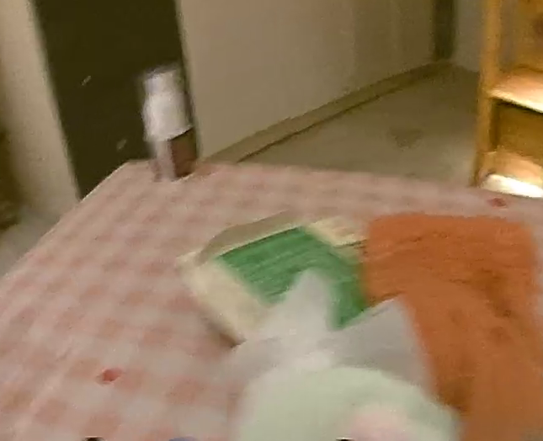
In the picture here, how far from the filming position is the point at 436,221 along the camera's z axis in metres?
0.237

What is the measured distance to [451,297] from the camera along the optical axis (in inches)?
7.52

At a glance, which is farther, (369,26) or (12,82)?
(369,26)

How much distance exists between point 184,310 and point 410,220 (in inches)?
5.13

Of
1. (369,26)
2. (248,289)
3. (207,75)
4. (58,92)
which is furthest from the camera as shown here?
(369,26)

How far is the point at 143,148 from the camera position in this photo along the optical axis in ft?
4.068

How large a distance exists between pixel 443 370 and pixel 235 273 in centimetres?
9.8

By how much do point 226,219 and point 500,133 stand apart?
122.5 cm

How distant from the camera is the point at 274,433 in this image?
16.4cm

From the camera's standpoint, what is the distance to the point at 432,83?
225.3cm

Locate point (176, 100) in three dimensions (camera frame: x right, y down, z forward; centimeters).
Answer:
(-7.4, -9.8, 40.6)

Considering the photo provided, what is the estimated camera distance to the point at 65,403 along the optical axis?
8.76 inches

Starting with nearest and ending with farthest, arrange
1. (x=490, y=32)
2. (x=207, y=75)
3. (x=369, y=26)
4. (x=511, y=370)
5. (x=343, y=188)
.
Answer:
1. (x=511, y=370)
2. (x=343, y=188)
3. (x=490, y=32)
4. (x=207, y=75)
5. (x=369, y=26)

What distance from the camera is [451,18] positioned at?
95.84 inches

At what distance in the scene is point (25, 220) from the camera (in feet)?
4.319

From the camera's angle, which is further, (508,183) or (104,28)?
(508,183)

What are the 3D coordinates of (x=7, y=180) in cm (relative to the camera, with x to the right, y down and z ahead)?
(-72.0, -13.7, 131.2)

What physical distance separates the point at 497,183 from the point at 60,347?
135.9 centimetres

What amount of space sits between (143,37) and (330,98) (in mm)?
839

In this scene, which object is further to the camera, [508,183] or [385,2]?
[385,2]

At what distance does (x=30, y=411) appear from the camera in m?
0.218

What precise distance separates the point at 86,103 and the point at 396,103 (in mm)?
1292

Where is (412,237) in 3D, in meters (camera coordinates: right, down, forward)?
(0.064, 0.006, 0.232)
